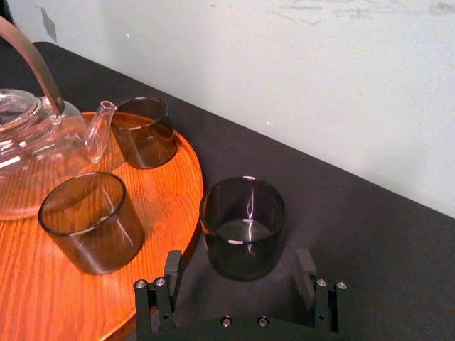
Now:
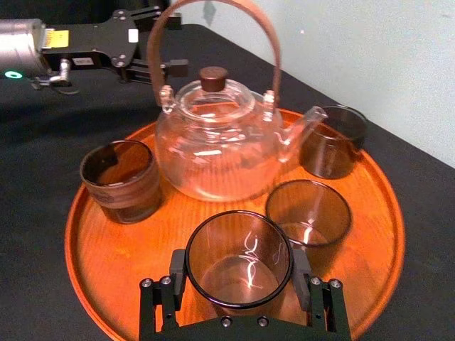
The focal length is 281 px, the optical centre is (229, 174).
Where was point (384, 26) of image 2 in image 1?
[181, 21]
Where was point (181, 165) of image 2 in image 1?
out of view
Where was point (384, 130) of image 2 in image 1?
[212, 114]
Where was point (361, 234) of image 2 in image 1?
[172, 210]
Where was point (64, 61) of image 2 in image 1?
out of view
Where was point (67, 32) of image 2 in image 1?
out of view
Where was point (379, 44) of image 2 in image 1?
[183, 38]
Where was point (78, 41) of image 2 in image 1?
out of view
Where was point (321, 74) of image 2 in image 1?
[155, 73]
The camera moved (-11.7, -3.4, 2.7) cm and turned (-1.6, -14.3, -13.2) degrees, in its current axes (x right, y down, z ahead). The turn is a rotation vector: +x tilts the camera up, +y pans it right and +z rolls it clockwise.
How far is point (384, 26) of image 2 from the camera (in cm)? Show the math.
Match in image 1: (181, 21)
Lens distortion: small
Without the rotation = (181, 21) rotated by (1.6, 14.3, 13.2) degrees = (289, 11)
Disparity in x = 289 - 384 = -95 px
Pixels from centre = 289 - 229 = 60 px
Depth = (focal length * move right - pixels from centre * move ahead) / disparity = (281 * (-11.7) - 60 * 2.7) / (-95) = (-3287.7 - 162) / (-95) = -3449.7 / (-95) = 36.3 cm
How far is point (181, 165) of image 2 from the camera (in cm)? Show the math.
Match in image 1: out of view, so can't triangulate
Depth by eye: about 27.4 cm
